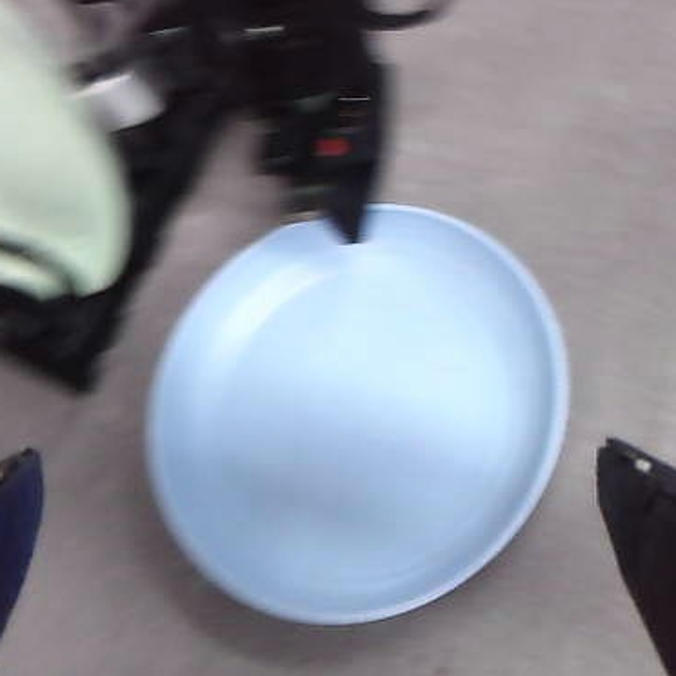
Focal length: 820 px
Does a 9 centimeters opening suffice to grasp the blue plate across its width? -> No
